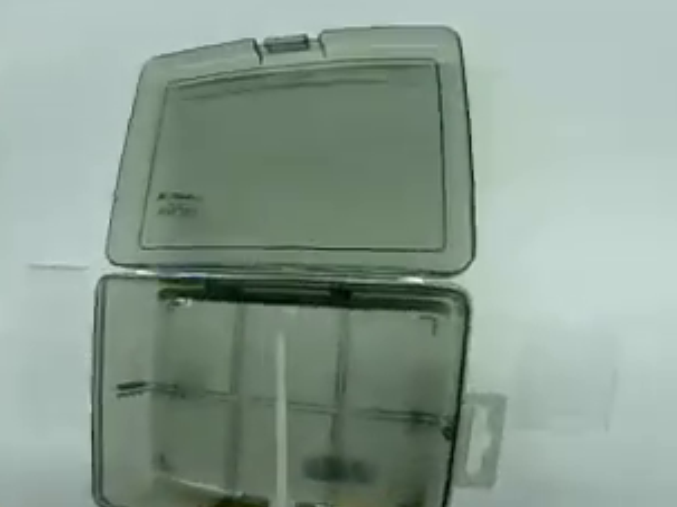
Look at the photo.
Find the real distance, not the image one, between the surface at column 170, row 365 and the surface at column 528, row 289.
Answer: About 0.184 m.
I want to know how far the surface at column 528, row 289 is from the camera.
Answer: About 0.207 m.
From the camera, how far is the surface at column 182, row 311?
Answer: About 0.236 m.
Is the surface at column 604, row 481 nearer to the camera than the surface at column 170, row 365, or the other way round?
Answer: The surface at column 604, row 481.
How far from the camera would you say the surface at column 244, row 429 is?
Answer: About 0.221 m.
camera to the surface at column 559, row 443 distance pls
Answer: About 0.193 m.
